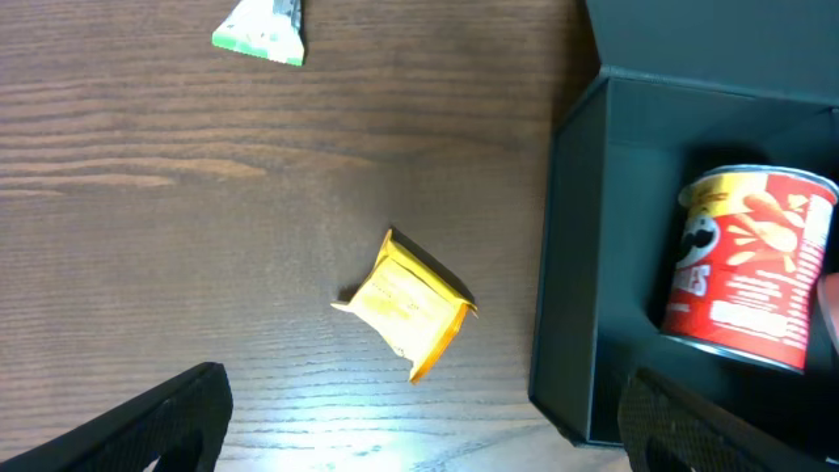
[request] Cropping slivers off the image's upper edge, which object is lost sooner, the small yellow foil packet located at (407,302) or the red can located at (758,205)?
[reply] the red can
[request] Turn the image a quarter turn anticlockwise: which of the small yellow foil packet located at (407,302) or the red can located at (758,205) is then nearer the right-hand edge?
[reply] the small yellow foil packet
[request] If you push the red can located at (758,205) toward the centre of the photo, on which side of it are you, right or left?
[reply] right
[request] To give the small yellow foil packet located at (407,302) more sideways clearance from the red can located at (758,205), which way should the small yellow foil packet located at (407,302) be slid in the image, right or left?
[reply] left
